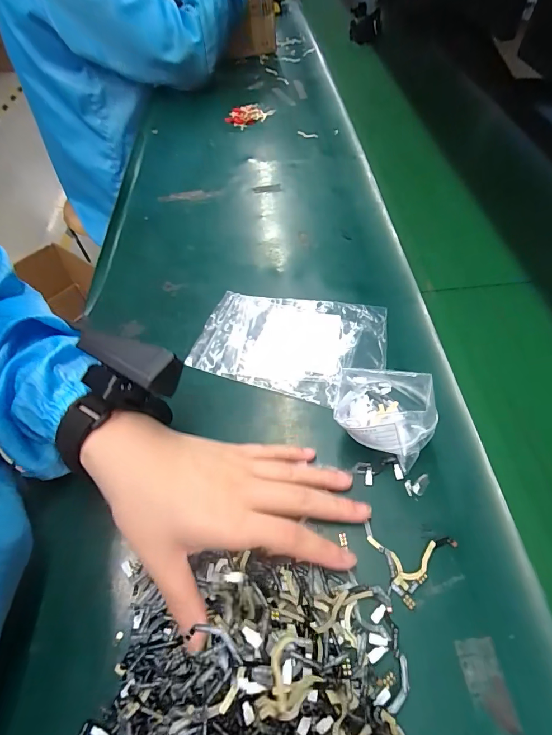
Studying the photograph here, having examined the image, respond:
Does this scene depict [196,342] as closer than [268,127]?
Yes

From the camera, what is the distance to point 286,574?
0.843ft

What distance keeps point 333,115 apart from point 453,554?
65.0 centimetres

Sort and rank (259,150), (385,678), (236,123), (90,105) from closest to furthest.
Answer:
(385,678) < (259,150) < (236,123) < (90,105)

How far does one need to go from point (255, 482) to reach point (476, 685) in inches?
6.75

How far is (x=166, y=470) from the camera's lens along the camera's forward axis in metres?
0.251

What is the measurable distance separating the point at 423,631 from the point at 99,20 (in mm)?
993

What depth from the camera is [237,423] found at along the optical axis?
1.070 feet

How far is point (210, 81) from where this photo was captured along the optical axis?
0.746 m

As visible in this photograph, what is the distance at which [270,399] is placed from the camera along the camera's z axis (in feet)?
1.105

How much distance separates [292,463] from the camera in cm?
28.6

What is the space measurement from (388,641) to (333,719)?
53 millimetres

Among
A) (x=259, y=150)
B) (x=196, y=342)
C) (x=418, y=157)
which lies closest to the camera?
(x=196, y=342)

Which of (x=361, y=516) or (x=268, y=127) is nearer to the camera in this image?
(x=361, y=516)

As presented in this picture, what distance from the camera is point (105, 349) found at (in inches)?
10.35

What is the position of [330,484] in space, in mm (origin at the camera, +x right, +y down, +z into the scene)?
(41, 85, 281)

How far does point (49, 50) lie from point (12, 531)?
0.910 meters

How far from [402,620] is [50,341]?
0.306 metres

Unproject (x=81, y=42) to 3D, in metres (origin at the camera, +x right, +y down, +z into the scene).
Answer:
(-0.371, -0.623, 0.702)

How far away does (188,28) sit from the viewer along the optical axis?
0.659m

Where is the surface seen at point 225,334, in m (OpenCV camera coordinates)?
(-0.050, -0.034, 0.379)

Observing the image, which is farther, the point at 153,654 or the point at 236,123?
the point at 236,123

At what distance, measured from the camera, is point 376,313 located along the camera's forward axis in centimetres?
37.4
